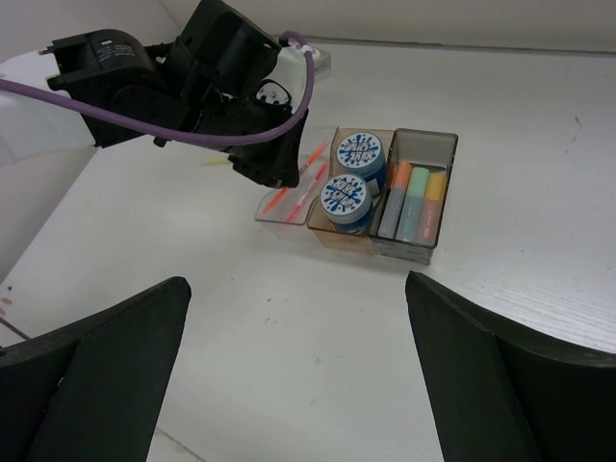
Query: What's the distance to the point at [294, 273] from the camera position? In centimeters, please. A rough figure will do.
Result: 53
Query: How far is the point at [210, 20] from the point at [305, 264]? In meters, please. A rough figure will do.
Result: 0.32
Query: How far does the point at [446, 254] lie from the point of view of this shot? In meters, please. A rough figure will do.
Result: 0.48
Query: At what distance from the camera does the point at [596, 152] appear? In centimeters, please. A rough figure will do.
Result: 47
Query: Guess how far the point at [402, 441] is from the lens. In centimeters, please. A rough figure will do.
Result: 40
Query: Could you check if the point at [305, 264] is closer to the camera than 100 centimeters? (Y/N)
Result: Y
